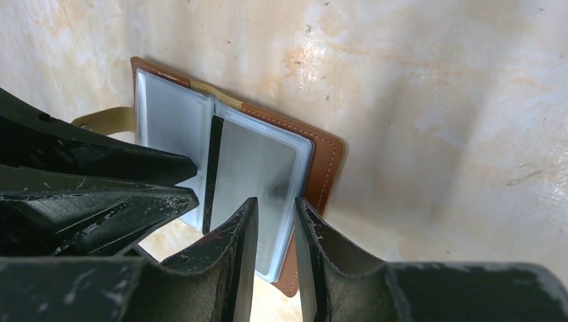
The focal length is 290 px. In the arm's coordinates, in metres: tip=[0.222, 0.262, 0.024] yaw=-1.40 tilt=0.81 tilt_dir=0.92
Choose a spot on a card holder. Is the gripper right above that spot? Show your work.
Card holder: at (209, 100)
Spot straight below the gripper: (283, 199)
Offset right in the image: about -0.050 m
Offset up in the image: about 0.048 m
Image right, in the arm's axes = (cos(yaw), sin(yaw)) = (cos(-1.40), sin(-1.40)) = (0.170, -0.985)
Image up, in the arm's axes = (-sin(yaw), cos(yaw)) = (0.985, 0.170)
Move = offset right * image right + offset up * image up = -0.050 * (0.170, -0.985) + 0.048 * (0.985, 0.170) = (0.039, 0.057) m
Goal = tip + move = (0.222, 0.262) + (0.039, 0.057) = (0.261, 0.319) m
Length of the move = sqrt(0.039^2 + 0.057^2) = 0.069 m
Lined up (within 0.02 m)? 0.069 >= 0.02, so no
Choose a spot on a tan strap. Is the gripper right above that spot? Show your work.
Tan strap: at (111, 121)
Spot straight below the gripper: (283, 199)
Offset right in the image: about -0.152 m
Offset up in the image: about 0.027 m
Image right, in the arm's axes = (cos(yaw), sin(yaw)) = (cos(-1.40), sin(-1.40)) = (0.170, -0.985)
Image up, in the arm's axes = (-sin(yaw), cos(yaw)) = (0.985, 0.170)
Move = offset right * image right + offset up * image up = -0.152 * (0.170, -0.985) + 0.027 * (0.985, 0.170) = (0.001, 0.154) m
Goal = tip + move = (0.222, 0.262) + (0.001, 0.154) = (0.223, 0.416) m
Length of the move = sqrt(0.001^2 + 0.154^2) = 0.154 m
Lined up (within 0.02 m)? 0.154 >= 0.02, so no
